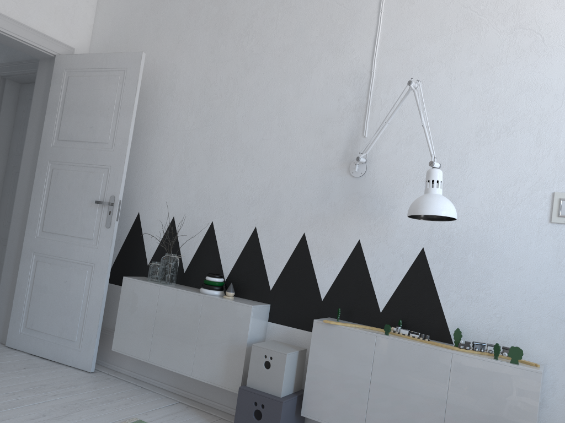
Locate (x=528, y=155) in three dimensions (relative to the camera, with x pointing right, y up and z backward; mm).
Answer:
(1063, 259, -2110)

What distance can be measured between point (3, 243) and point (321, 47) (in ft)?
10.7

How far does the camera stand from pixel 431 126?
2.34 metres

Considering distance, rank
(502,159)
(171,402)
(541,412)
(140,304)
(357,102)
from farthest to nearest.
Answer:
(140,304) → (171,402) → (357,102) → (502,159) → (541,412)

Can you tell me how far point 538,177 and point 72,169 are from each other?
278 cm

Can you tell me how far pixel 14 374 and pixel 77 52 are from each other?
231 centimetres

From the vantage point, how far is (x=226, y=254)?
2.86 metres

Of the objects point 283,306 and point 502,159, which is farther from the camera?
point 283,306

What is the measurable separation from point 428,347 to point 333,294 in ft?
1.91

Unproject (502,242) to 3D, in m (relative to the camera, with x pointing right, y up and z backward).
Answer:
(0.95, -0.12, -2.12)

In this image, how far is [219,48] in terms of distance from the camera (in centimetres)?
308

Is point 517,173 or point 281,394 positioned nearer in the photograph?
point 517,173

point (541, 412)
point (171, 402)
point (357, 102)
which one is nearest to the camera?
point (541, 412)

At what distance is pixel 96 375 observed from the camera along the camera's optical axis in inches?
118

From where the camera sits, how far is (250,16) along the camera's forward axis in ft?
9.80

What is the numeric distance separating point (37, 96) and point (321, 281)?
2.55 metres

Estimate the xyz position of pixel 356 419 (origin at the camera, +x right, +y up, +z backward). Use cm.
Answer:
(33, -91, -217)

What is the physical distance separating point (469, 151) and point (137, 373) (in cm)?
232

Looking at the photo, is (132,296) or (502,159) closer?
(502,159)

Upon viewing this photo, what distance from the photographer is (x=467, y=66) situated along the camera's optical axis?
2.29 metres

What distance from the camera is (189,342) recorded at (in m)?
2.69

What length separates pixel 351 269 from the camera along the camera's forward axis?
246 cm

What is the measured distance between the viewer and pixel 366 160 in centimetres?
246
